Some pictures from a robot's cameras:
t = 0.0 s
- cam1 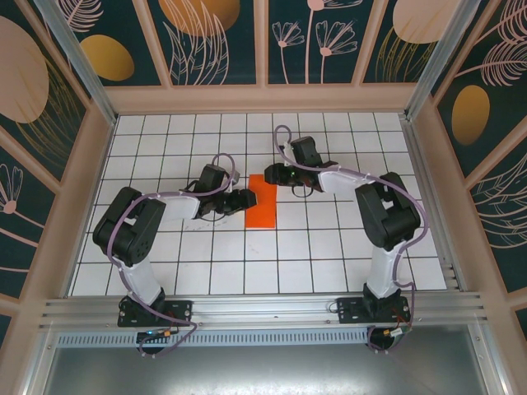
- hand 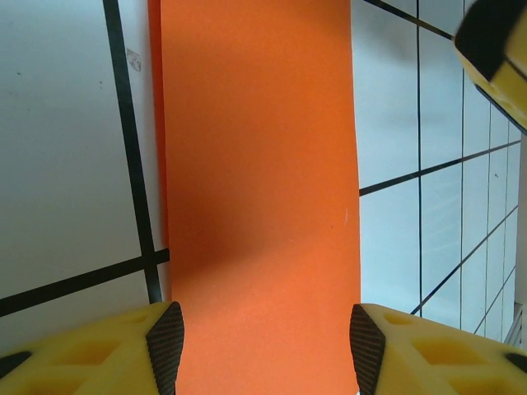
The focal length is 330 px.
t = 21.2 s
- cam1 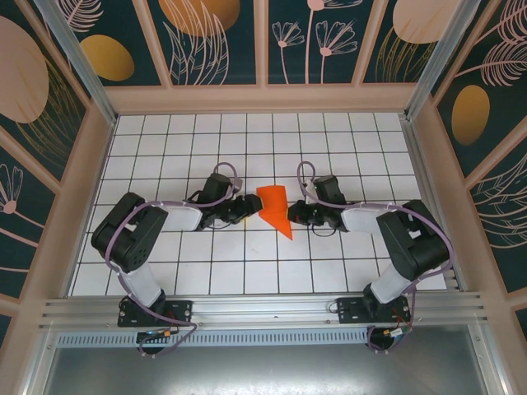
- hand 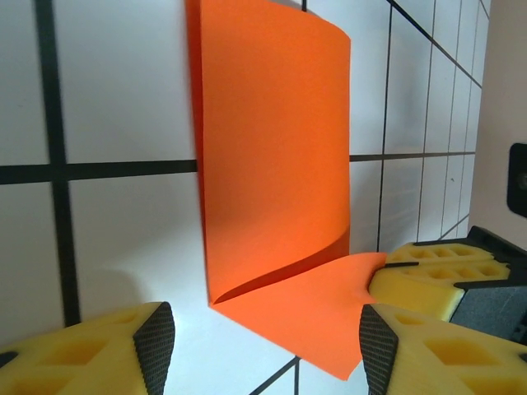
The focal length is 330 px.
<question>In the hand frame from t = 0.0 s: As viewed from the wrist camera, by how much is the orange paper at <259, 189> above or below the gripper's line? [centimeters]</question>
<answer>Up: 2.2 cm.</answer>
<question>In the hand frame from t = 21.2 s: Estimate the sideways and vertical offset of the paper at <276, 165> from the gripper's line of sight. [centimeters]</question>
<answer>Right: 0.4 cm and up: 2.6 cm.</answer>
